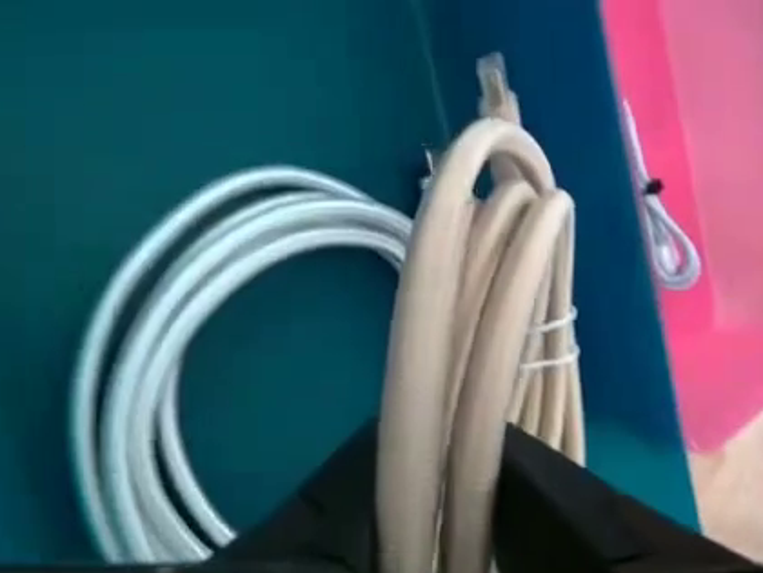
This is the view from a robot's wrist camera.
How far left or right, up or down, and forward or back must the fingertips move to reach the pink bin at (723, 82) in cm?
17.8 cm right / 7.5 cm up / 25.0 cm forward
